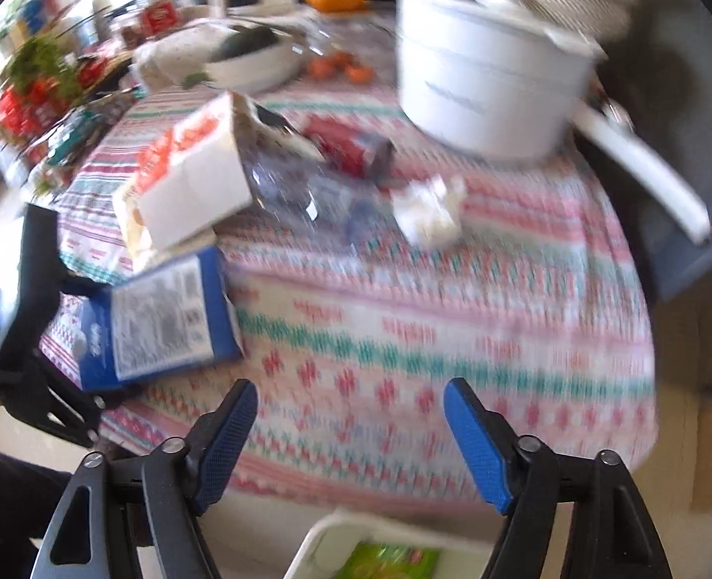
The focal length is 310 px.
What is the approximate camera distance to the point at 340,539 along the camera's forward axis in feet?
0.668

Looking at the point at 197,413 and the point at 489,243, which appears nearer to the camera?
the point at 197,413

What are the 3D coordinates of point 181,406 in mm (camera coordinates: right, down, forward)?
(-132, 87, 193)

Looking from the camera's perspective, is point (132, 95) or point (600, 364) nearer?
point (600, 364)

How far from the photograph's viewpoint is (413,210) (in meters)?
0.238

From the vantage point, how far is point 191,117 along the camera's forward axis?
24.5 centimetres

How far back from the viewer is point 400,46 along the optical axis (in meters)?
0.266

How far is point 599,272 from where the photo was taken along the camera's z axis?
0.762 feet

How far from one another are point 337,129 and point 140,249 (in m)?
0.225

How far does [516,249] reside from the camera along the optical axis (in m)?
0.248

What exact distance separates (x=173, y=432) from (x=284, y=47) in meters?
0.511

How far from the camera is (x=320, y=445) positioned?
18.2 cm

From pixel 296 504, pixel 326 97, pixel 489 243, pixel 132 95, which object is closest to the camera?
pixel 296 504

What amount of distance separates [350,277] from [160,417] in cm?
19.0

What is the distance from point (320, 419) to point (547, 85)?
0.345 metres

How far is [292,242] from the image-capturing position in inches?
10.20

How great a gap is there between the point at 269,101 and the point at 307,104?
6.5 cm

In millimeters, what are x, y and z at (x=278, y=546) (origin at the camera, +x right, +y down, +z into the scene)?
(-121, 406, 348)

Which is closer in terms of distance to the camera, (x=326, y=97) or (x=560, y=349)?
(x=560, y=349)

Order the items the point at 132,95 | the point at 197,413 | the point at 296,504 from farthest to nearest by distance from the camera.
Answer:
the point at 132,95 → the point at 197,413 → the point at 296,504

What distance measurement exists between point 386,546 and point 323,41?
0.609 m

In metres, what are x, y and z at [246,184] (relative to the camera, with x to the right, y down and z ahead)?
(-0.087, -0.085, 0.226)

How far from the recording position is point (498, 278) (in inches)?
9.24
